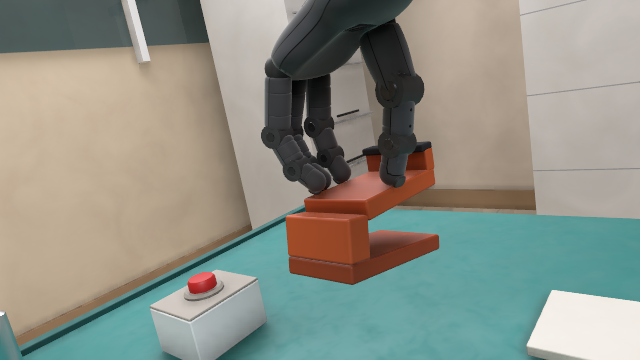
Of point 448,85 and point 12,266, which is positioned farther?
point 448,85

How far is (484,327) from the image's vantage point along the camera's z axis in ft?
1.599

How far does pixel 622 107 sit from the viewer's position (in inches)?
78.55

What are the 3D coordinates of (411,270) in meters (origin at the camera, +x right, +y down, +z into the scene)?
(0.140, 0.138, 0.659)

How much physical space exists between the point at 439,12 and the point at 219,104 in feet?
5.658

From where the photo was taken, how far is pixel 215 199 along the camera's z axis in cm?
321.1

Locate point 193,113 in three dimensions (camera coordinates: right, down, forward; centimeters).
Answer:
(-89.9, -47.3, 307.1)

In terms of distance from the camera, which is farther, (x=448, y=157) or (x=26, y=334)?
(x=448, y=157)

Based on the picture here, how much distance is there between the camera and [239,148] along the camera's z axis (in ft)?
9.905

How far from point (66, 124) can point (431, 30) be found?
8.069 feet

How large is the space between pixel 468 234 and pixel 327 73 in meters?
0.539

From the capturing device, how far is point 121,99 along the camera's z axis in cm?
267.4

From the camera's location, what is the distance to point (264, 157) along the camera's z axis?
9.472ft

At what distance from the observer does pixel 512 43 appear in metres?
2.821

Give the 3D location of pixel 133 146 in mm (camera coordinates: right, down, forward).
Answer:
(-1179, -212, 2730)

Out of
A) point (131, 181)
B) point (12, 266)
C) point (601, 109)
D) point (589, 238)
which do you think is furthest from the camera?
point (131, 181)

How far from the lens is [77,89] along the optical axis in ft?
8.131

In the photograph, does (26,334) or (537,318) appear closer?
(537,318)

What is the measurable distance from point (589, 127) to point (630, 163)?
0.243 meters

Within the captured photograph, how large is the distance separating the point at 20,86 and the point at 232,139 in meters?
1.246

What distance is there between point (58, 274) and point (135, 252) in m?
0.446

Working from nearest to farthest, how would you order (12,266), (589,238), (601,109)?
(589,238) → (601,109) → (12,266)

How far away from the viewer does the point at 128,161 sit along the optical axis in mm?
2705
